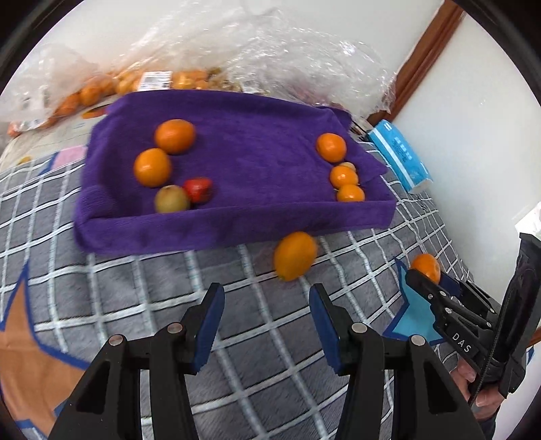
Depth estimate for the point at (284, 260), please. Round it. Answer in a sentence.
That's 6 inches.
How far away from the viewer does the point at (415, 179) sit? Round it. Answer in a sentence.
I'd say 12 inches.
Camera distance of the point at (433, 223)? Round it. Answer in a sentence.
It's about 12 inches away.
Compute the depth of the point at (361, 170) in camera coordinates. Round it. Answer in a sentence.
That's 10 inches.
At what distance from the camera does the point at (250, 160) appear? Round it. Answer in a sentence.
It's roughly 9 inches from the lens.
Depth to the point at (174, 271), please. Round it. Tell me briefly.
5 inches or so.
Tell me the distance between the point at (296, 367) and the point at (433, 223). Round it. Tell me briefly.
Somewhere around 15 inches.
